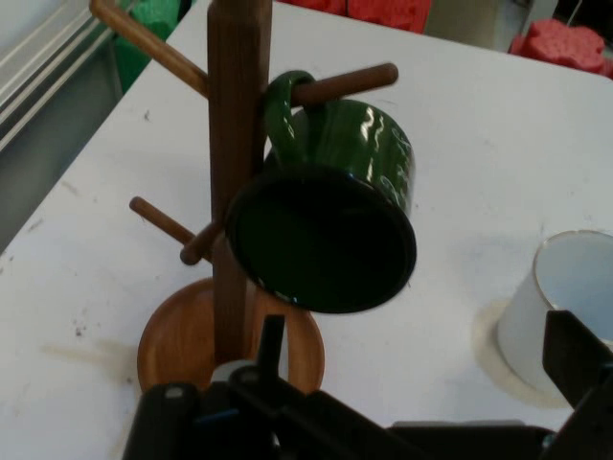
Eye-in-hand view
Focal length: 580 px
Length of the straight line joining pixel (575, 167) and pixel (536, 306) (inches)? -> 12.0 inches.
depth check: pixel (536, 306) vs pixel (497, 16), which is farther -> Pixel (497, 16).
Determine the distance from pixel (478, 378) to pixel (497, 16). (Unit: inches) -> 69.5 inches.
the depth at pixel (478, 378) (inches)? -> 19.1 inches.
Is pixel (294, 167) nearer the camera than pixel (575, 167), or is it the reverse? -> Pixel (294, 167).
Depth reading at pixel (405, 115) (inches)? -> 27.6 inches.
